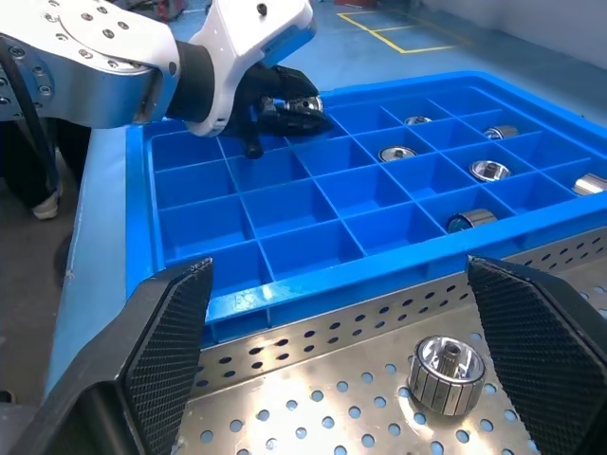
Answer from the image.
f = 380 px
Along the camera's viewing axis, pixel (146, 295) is 0.074 metres out.
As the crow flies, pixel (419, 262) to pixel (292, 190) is 0.112 metres.
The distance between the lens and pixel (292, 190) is 0.272 metres.
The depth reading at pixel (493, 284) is 0.090 metres.
